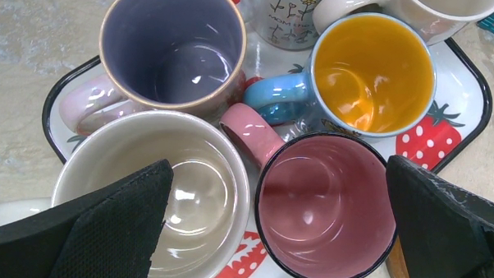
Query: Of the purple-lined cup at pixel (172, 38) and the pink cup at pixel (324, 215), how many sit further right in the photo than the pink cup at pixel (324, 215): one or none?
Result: none
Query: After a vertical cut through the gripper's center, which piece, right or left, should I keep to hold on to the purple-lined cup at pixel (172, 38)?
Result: left
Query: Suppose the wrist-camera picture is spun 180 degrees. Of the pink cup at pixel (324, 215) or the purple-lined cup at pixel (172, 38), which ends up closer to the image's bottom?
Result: the purple-lined cup
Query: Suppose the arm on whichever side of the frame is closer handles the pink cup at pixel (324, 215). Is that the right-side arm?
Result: yes
